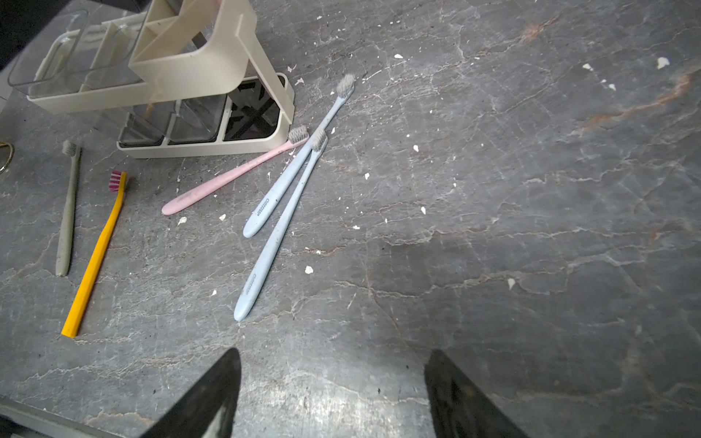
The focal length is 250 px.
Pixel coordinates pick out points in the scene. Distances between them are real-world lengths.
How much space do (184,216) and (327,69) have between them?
0.223 metres

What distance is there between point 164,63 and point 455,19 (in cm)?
27.4

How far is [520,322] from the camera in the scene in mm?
172

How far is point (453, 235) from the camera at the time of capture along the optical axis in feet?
0.653

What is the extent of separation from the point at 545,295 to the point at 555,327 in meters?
0.019

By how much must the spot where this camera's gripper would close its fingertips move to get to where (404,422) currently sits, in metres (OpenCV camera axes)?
(0.047, 0.083, 0.078)

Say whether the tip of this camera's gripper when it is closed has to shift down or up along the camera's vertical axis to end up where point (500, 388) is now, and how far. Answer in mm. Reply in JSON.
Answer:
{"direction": "down", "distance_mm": 56}

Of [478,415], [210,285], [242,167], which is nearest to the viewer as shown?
[478,415]

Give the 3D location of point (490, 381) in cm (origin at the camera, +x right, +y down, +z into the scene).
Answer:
(10.5, 10.3, 16.8)

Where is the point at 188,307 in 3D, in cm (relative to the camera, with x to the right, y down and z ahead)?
(-14.6, 8.0, 24.1)

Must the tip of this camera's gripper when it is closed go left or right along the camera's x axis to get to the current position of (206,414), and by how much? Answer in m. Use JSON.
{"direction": "left", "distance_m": 0.034}

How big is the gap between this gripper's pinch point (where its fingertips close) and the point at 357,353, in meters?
0.109

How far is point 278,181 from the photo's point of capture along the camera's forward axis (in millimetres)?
246

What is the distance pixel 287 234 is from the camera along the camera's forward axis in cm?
23.7

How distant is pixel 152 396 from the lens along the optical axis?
22.5 cm

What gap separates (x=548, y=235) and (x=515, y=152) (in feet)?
0.221

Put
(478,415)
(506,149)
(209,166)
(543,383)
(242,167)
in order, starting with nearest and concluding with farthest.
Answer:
1. (478,415)
2. (543,383)
3. (506,149)
4. (242,167)
5. (209,166)

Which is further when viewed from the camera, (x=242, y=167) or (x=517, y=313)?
(x=242, y=167)

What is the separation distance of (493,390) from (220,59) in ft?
0.926

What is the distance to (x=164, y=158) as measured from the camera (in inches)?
12.11

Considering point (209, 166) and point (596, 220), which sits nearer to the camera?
point (596, 220)

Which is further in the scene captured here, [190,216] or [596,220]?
[190,216]

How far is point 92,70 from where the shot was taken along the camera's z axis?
20.6cm

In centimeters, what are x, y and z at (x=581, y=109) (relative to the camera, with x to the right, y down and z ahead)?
(20.1, -8.4, 20.2)

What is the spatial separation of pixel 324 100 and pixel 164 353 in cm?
28.6

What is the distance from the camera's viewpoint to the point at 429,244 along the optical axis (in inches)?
7.94

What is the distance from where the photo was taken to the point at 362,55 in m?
0.274
